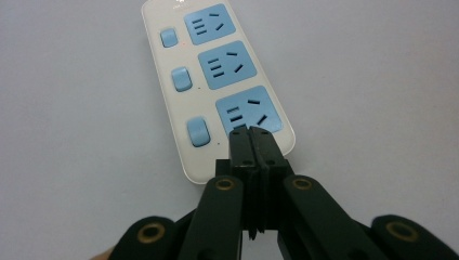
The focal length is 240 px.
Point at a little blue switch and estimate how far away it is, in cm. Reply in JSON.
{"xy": [198, 132], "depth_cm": 14.6}
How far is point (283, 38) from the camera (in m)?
0.21
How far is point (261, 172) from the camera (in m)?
0.08
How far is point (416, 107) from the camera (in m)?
0.17
